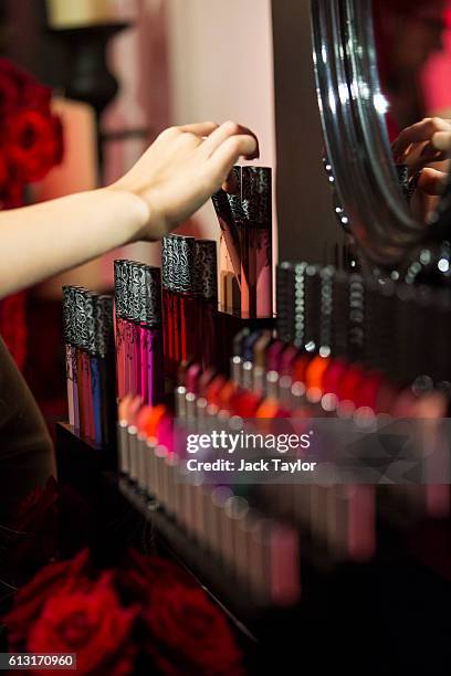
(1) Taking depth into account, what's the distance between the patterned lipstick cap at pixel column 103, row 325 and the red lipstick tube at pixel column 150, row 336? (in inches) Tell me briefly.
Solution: Looks like 1.5 inches.
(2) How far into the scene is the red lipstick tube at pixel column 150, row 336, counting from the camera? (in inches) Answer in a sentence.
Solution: It's about 41.1 inches away.
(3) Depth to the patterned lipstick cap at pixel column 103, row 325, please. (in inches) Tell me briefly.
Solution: Looks like 41.3 inches.
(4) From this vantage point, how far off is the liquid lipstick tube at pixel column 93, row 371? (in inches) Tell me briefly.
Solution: Somewhere near 42.3 inches.
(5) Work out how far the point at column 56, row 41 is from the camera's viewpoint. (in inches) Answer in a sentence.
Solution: I'd estimate 50.0 inches.
